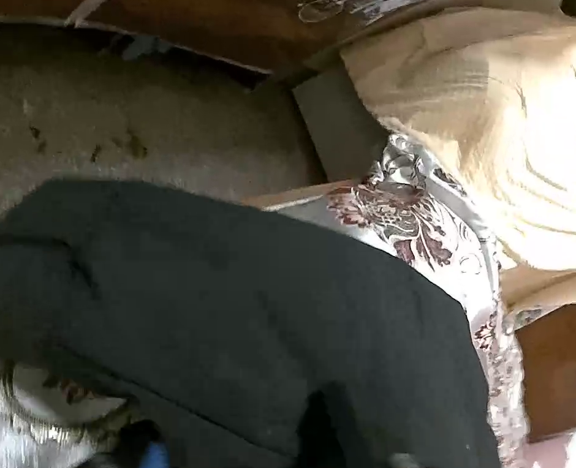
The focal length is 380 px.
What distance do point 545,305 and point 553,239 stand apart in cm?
46.4

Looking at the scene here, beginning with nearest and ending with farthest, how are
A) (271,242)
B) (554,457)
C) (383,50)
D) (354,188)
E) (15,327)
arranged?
(15,327), (271,242), (354,188), (383,50), (554,457)

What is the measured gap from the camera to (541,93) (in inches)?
36.94

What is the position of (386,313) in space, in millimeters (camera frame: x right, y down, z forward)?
(38, 29, 139)

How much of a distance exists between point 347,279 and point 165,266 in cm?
6.6

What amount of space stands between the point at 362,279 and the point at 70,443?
0.375ft

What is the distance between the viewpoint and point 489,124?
0.924 meters

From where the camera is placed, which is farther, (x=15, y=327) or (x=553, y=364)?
(x=553, y=364)

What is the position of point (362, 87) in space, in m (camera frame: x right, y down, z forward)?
(0.227, -0.445, 1.067)

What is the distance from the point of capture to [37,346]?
3.01 inches

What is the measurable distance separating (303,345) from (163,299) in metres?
0.044

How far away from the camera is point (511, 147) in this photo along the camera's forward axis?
943 mm

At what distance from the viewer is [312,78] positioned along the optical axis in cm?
118.3

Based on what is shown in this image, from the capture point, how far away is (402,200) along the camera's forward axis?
335 millimetres

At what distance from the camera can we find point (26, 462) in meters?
0.067

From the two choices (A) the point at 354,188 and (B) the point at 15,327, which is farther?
(A) the point at 354,188

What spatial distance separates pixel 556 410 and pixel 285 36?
76.49 inches

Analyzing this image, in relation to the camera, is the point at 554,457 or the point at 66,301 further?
the point at 554,457

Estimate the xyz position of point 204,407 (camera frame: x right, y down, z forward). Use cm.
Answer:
(-2.0, 4.2, 8.4)

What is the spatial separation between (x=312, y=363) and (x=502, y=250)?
1089mm

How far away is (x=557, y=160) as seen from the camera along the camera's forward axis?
99.4 centimetres

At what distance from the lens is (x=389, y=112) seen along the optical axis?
102.3 centimetres

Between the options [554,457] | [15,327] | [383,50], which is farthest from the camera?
[554,457]
